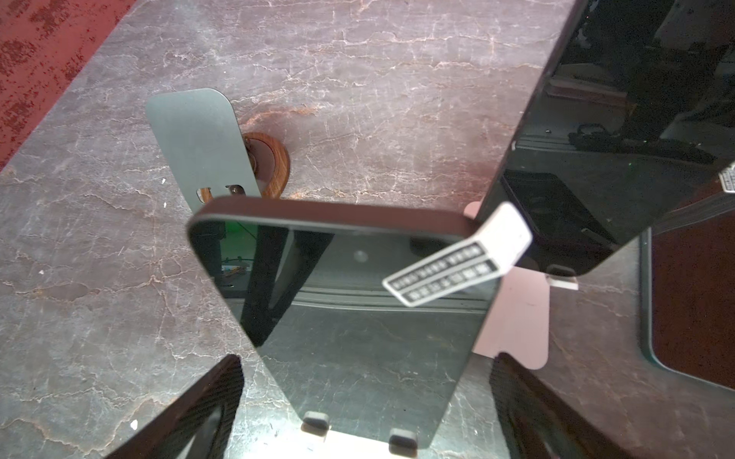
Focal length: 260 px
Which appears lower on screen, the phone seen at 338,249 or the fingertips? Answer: the fingertips
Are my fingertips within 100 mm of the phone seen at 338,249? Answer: yes
